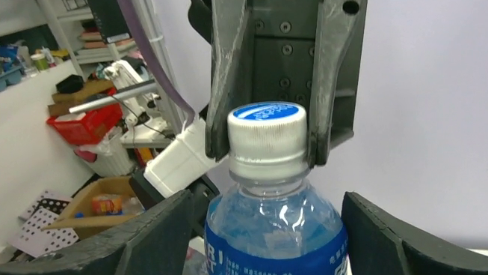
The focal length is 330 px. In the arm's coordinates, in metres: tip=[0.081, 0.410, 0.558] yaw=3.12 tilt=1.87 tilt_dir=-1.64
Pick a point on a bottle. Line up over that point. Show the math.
Bottle: at (274, 228)
Where the gripper would land: (266, 196)
Offset right in the image: about 0.005 m
Offset up in the image: about -0.032 m
Image right, in the arm's axes = (cos(yaw), sin(yaw)) = (cos(3.12), sin(3.12)) = (-1.000, 0.022)
Image up, in the arm's axes = (-sin(yaw), cos(yaw)) = (-0.022, -1.000)
Move = offset right * image right + offset up * image up = 0.005 * (-1.000, 0.022) + (-0.032) * (-0.022, -1.000) = (-0.004, 0.032) m
Target = tip + move = (0.081, 0.410) + (-0.004, 0.032) = (0.077, 0.442) m
Length of the move = sqrt((-0.004)^2 + 0.032^2) = 0.032 m
Already lined up (within 0.02 m)? 0.032 >= 0.02, so no
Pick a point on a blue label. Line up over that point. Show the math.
Blue label: at (267, 110)
Where the gripper would land: (266, 196)
Offset right in the image: about 0.007 m
Offset up in the image: about -0.005 m, ignoring height (the point only appears above the landing spot because of the viewpoint)
Image right, in the arm's axes = (cos(yaw), sin(yaw)) = (cos(3.12), sin(3.12)) = (-1.000, 0.022)
Image up, in the arm's axes = (-sin(yaw), cos(yaw)) = (-0.022, -1.000)
Move = offset right * image right + offset up * image up = 0.007 * (-1.000, 0.022) + (-0.005) * (-0.022, -1.000) = (-0.007, 0.005) m
Target = tip + move = (0.081, 0.410) + (-0.007, 0.005) = (0.074, 0.415) m
Length of the move = sqrt((-0.007)^2 + 0.005^2) = 0.009 m
Already lined up (within 0.02 m)? 0.009 < 0.02, so yes
